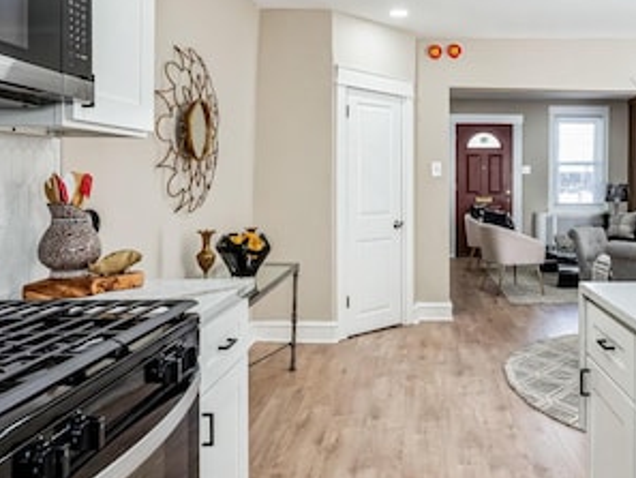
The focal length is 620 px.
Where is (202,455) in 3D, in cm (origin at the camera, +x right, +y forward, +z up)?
(-29, 184, -57)

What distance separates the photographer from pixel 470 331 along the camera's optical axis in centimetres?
505

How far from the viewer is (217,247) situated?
12.1 feet

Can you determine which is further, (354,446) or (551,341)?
(551,341)

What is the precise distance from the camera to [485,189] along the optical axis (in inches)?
351

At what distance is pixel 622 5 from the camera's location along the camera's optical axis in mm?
4062

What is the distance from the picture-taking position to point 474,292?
21.8 feet

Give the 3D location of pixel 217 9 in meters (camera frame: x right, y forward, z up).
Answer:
(-0.58, 3.78, 1.38)

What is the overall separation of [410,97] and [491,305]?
7.24ft

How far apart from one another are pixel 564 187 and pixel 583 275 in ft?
11.1

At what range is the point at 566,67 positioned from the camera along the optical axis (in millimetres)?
5243

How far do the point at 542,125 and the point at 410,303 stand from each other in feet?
14.7

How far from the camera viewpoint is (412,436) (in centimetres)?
312

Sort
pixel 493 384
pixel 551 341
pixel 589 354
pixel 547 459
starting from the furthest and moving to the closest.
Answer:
pixel 551 341
pixel 493 384
pixel 547 459
pixel 589 354

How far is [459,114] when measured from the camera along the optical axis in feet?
28.5

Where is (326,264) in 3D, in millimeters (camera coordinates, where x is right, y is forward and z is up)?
(96, 4785, -179)

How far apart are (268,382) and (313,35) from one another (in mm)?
2478

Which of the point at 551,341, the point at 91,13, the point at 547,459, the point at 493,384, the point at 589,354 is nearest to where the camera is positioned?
the point at 91,13

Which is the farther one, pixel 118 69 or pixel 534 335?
pixel 534 335

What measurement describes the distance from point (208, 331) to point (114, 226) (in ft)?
3.62

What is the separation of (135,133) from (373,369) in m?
2.63

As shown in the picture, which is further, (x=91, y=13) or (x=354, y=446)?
(x=354, y=446)

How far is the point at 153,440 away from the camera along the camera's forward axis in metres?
1.38
